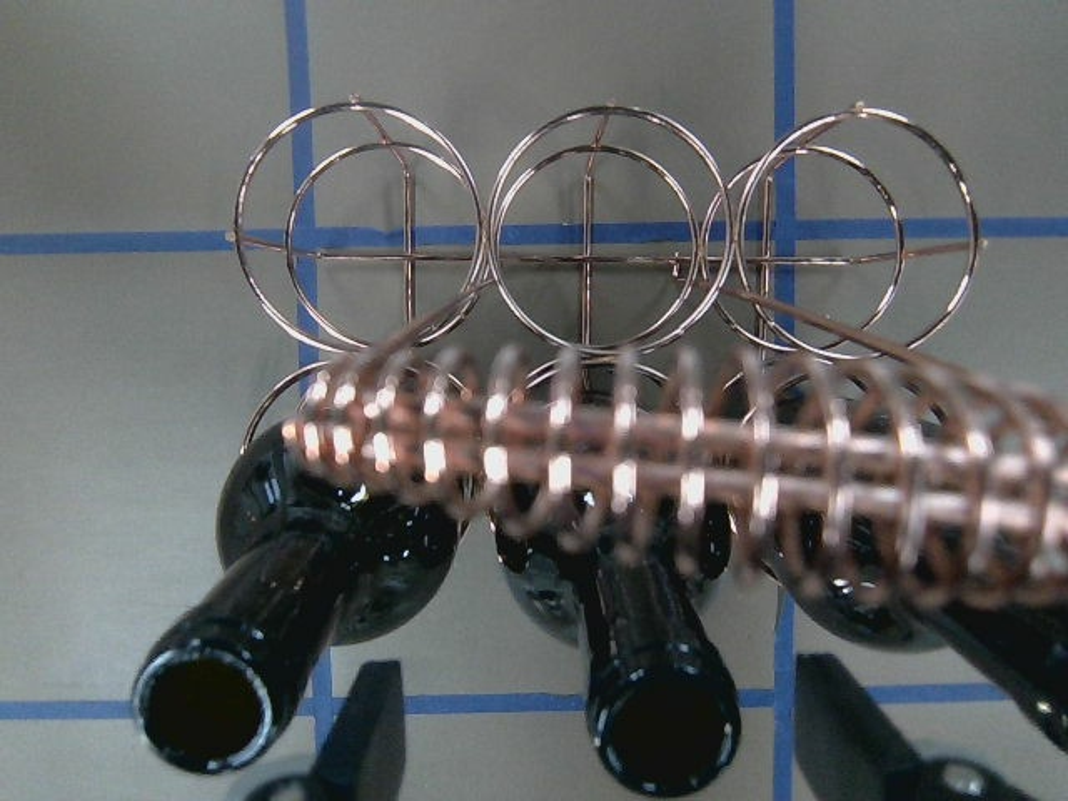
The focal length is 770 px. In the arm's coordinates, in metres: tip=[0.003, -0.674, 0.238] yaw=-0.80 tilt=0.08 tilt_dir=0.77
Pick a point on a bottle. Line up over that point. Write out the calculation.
Bottle: pixel (327, 563)
Going straight down, the gripper lands at: (596, 685)
Error right in the image ≈ -0.060 m
Error up in the image ≈ 0.023 m
Image right, in the arm's axes = (cos(yaw), sin(yaw)) = (cos(-0.80), sin(-0.80)) = (0.697, -0.717)
Image up, in the arm's axes = (-sin(yaw), cos(yaw)) = (0.717, 0.697)
Move = error right × image right + error up × image up = -0.060 × (0.697, -0.717) + 0.023 × (0.717, 0.697) = (-0.025, 0.059) m
Goal = tip + move = (0.003, -0.674) + (-0.025, 0.059) = (-0.022, -0.615) m
Length of the move = √((-0.025)² + 0.059²) = 0.064 m
Lined up to begin with (within 0.02 m)? 0.064 ≥ 0.02, so no
